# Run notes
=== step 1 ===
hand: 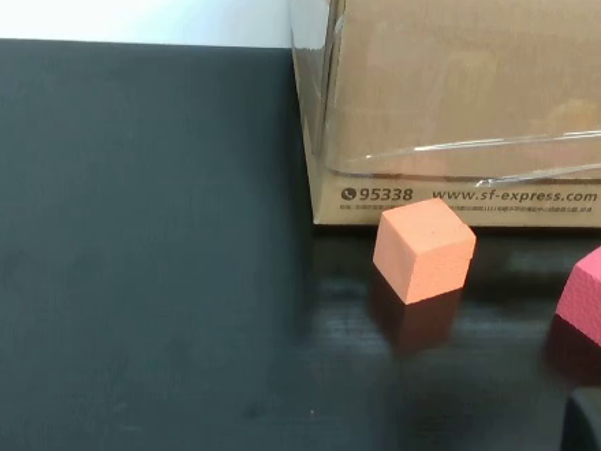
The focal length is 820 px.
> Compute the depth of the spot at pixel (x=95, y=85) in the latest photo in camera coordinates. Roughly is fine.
Roughly 559 mm.
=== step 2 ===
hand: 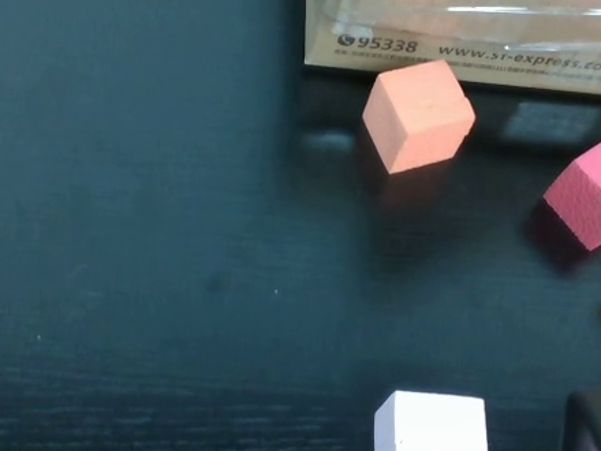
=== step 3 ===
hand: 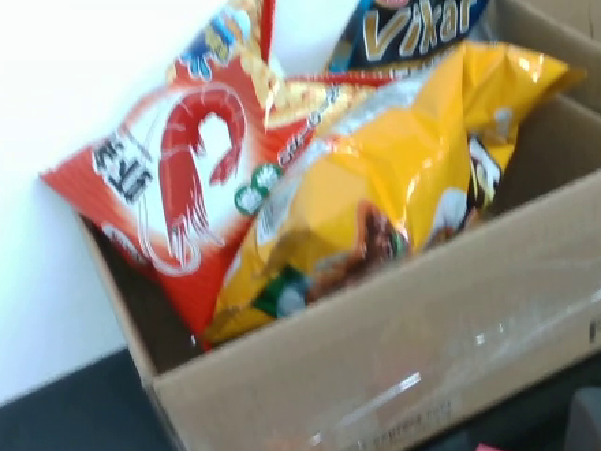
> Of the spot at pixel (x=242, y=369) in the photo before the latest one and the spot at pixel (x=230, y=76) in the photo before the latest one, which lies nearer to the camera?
The spot at pixel (x=242, y=369) in the photo before the latest one.
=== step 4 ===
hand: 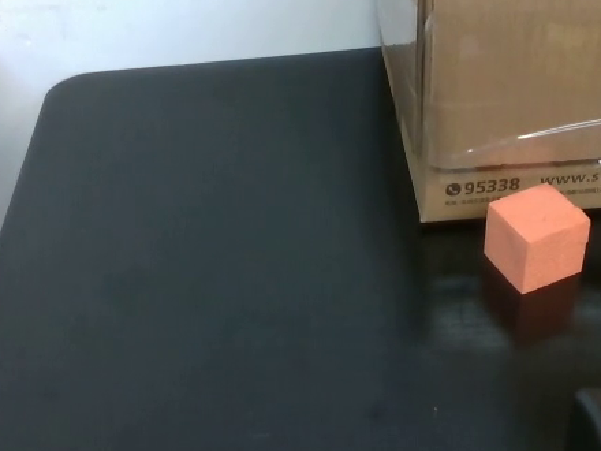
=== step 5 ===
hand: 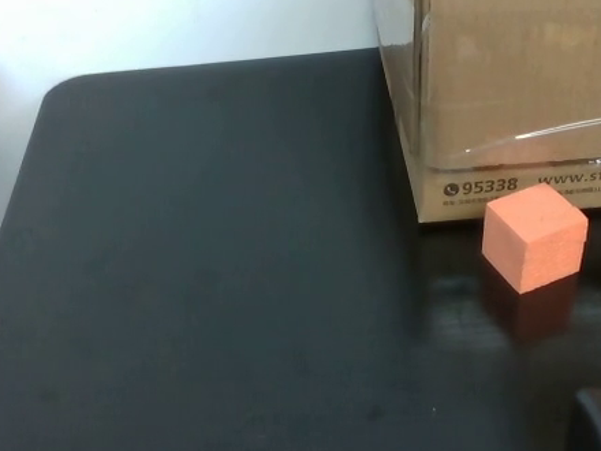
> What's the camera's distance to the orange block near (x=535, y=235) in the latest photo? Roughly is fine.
Roughly 396 mm.
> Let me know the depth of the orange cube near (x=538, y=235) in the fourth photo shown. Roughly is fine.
Roughly 396 mm.
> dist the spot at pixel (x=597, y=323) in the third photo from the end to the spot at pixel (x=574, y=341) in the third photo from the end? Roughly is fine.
Roughly 18 mm.
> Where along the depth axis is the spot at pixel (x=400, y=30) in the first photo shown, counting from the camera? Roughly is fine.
Roughly 374 mm.
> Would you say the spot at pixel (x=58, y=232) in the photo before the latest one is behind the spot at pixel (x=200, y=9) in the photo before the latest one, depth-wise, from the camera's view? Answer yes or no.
No.
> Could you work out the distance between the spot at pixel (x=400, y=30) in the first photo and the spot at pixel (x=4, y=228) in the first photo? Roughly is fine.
Roughly 231 mm.
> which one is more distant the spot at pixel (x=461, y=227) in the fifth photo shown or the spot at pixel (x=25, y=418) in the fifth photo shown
The spot at pixel (x=461, y=227) in the fifth photo shown.
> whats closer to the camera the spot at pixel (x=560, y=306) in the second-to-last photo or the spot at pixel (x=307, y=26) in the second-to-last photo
The spot at pixel (x=560, y=306) in the second-to-last photo.
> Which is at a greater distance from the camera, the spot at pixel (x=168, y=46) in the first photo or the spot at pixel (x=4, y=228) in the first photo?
The spot at pixel (x=168, y=46) in the first photo.
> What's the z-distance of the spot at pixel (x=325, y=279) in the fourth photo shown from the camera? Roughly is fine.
Roughly 434 mm.
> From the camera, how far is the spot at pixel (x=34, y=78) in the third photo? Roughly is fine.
Roughly 510 mm.
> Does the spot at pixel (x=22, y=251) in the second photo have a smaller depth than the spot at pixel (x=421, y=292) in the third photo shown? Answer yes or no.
Yes.
